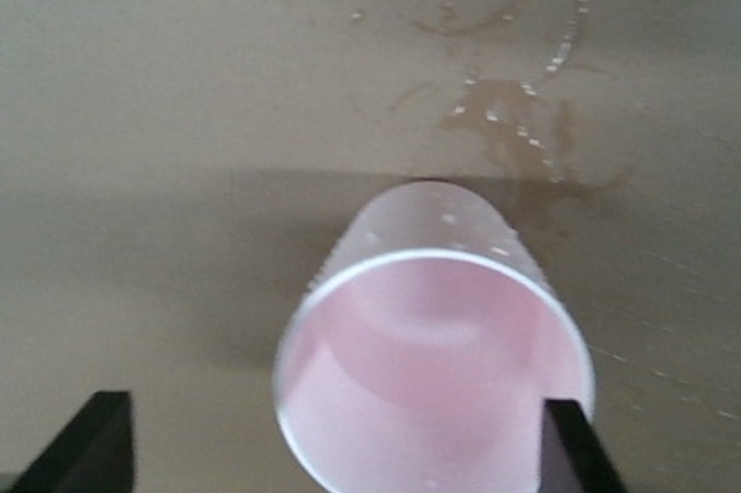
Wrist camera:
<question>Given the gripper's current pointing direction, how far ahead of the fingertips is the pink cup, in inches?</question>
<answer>2 inches</answer>
